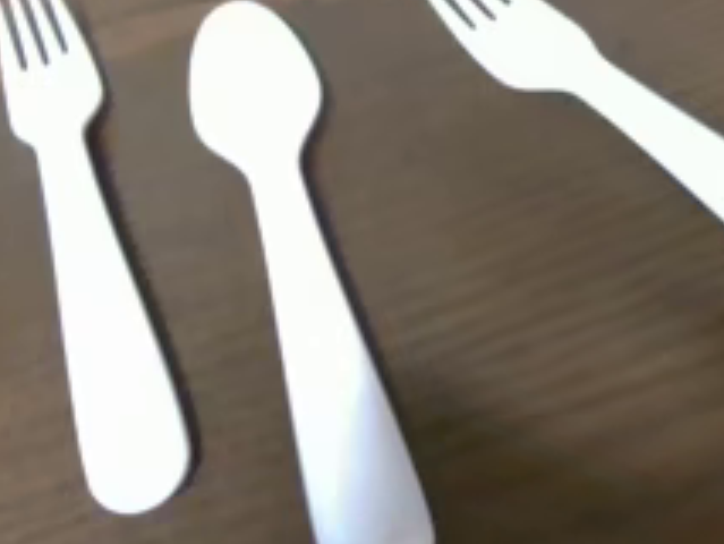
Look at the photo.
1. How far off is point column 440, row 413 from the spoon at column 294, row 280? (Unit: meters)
about 0.049 metres
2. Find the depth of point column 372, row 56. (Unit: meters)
about 0.293 metres
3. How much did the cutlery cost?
I can't tell from a photo.
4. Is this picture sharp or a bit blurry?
It's a bit blurry, with soft edges and little fine detail.
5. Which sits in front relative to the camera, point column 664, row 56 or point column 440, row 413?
point column 440, row 413
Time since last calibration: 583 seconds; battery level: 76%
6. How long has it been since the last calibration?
It has been 583 seconds since the last calibration.
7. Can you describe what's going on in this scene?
Three white utensils lie on a brown surface with a wood-like grain. A spoon sits between two forks, and parts of the forks are cut off by the edges of the picture.
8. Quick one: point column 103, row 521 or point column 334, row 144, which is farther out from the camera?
point column 334, row 144
